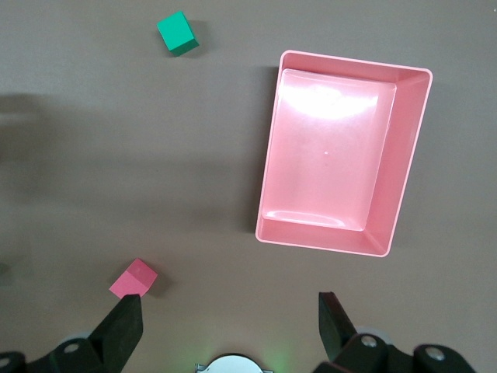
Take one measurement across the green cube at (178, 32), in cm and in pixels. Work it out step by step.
Actual span ~ 5.3 cm
Opposite edges: (163, 40), (191, 27)
Span in the image = sqrt((191 - 163)**2 + (40 - 27)**2) = 31 px
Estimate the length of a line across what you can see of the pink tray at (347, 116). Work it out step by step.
Actual span ~ 25.5 cm
Opposite edges: (269, 144), (410, 164)
Span in the image = sqrt((410 - 269)**2 + (164 - 144)**2) = 142 px
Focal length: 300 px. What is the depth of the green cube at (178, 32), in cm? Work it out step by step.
Distance from the camera = focal length * actual span / span in the image = 300 * 5.3 / 31 = 51.3 cm
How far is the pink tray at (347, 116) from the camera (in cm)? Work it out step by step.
Distance from the camera = focal length * actual span / span in the image = 300 * 25.5 / 142 = 53.9 cm
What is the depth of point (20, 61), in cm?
57.6
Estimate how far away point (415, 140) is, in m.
0.49
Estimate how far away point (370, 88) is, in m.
0.57
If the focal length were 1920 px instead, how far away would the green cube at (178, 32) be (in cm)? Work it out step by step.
Distance from the camera = focal length * actual span / span in the image = 1920 * 5.3 / 31 = 328.3 cm
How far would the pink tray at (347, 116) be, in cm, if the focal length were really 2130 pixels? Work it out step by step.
Distance from the camera = focal length * actual span / span in the image = 2130 * 25.5 / 142 = 382.5 cm
